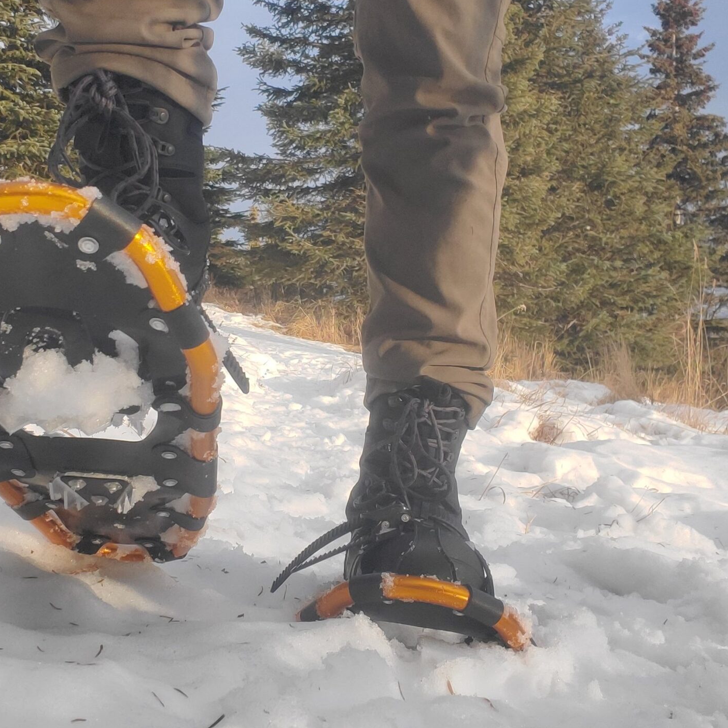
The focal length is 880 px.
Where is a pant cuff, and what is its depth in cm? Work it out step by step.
Pixel: (137, 72)
Opposite edges: (54, 57), (213, 97)
Size in the image = √((213 - 54)² + (97 - 57)²) = 164 px
True size ≈ 15.0 cm
Distance from the camera = focal length · true size / size in the image = 880 · 15.0 / 164 = 80.5 cm
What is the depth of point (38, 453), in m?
0.714
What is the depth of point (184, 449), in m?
0.714
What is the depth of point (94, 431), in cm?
72.0
